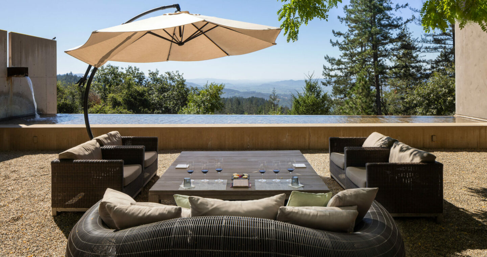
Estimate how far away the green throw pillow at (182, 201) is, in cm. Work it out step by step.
Endpoints: (173, 196), (189, 196)
Physical size ≈ 10.0 cm
Size in the image = 189 - 173 = 16 px
Focal length ≈ 320 px
Depth = focal length × physical size / size in the image = 320 × 10.0 / 16 = 200.0 cm
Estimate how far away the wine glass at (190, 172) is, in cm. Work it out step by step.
Endpoints: (192, 160), (191, 182)
Physical size ≈ 25.1 cm
Size in the image = √((192 - 191)² + (182 - 160)²) = 22 px
Depth = focal length × physical size / size in the image = 320 × 25.1 / 22 = 365.1 cm
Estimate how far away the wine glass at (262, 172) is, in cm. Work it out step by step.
Endpoints: (262, 161), (262, 182)
Physical size ≈ 22.6 cm
Size in the image = 182 - 161 = 21 px
Depth = focal length × physical size / size in the image = 320 × 22.6 / 21 = 344.4 cm
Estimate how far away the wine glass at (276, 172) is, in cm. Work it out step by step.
Endpoints: (276, 161), (276, 182)
Physical size ≈ 23.9 cm
Size in the image = 182 - 161 = 21 px
Depth = focal length × physical size / size in the image = 320 × 23.9 / 21 = 364.2 cm
